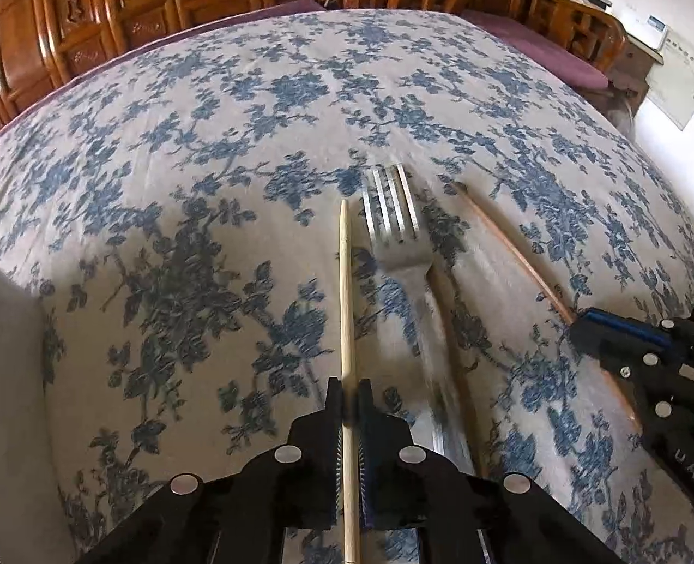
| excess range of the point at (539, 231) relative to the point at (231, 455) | 2.5 inches |
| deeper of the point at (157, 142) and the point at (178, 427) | The point at (157, 142) |
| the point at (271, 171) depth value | 7.4 inches |
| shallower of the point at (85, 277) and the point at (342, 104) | The point at (85, 277) |
